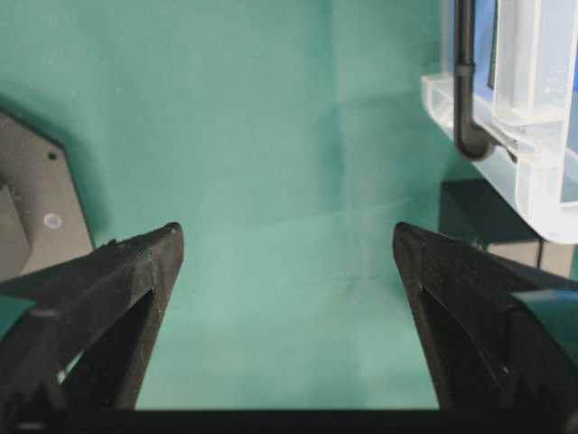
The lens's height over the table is 0.36 m.
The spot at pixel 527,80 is 0.16 m above the table.
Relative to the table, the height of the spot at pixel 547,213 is 0.16 m.
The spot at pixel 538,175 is 0.16 m above the table.
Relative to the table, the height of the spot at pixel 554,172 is 0.16 m.
